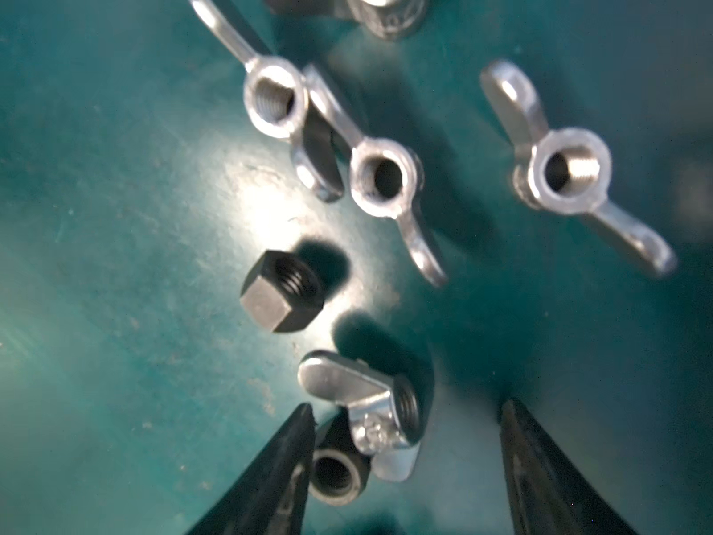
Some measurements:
side shift to align with the black nut at (x=281, y=290) - 1.2 in to the left.
camera-to-black nut at (x=281, y=290) distance - 3.1 in.
tool-frame up/down offset to the black nut at (x=281, y=290) - 1.8 in up.
